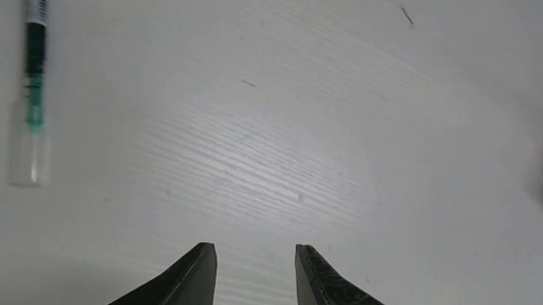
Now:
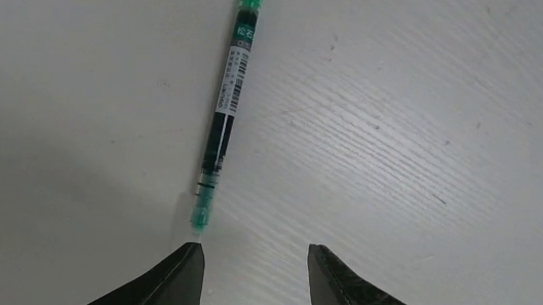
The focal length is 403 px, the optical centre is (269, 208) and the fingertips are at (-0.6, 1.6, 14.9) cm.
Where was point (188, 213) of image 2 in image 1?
[21, 114]
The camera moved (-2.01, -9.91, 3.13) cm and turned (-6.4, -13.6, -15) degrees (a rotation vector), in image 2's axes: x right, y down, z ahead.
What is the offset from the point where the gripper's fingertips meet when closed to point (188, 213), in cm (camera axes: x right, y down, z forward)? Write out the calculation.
Match in image 1: (21, 114)
Lens distortion: small
Without the rotation = (21, 114) rotated by (6.4, 13.6, 15) degrees = (165, 31)
Shift in y = 31 − 213 = -182 px
Pixels from centre = 31 − 208 = -177 px
Depth = (focal length × move down − pixels from centre × move ahead) / shift = (403 × (-9.91) − (-177) × 3.13) / (-182) = (-3993.73 − (-554.01)) / (-182) = -3439.72 / (-182) = 18.9 cm
Right of the camera = (x − centre x) × depth / focal length = (188 − 269) × 18.9 / 403 = -3.8 cm
Down from the camera = (y − centre y) × depth / focal length = (213 − 208) × 18.9 / 403 = 0.2 cm
Offset = (right, down, depth) − fingertips = (-3.8, 0.2, 18.9) − (-0.6, 1.6, 14.9) = (-3.2, -1.4, 4.0) cm
Between the fingers? no
